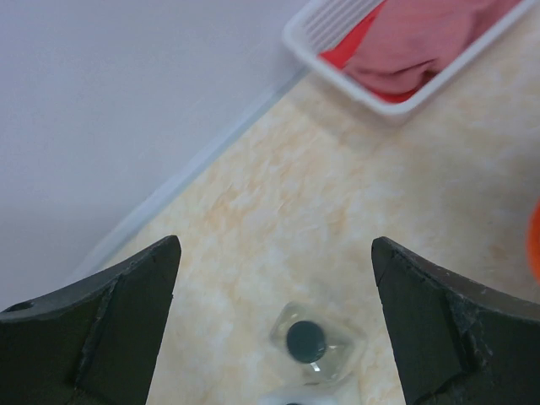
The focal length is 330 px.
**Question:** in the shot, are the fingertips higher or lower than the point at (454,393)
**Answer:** higher

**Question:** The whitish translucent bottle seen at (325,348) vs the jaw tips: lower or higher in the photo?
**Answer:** lower

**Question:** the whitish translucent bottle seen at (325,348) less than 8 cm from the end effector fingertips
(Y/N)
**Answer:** N

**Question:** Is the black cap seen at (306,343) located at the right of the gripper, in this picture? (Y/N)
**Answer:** Y

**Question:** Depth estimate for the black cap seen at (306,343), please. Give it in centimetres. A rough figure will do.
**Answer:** 28 cm

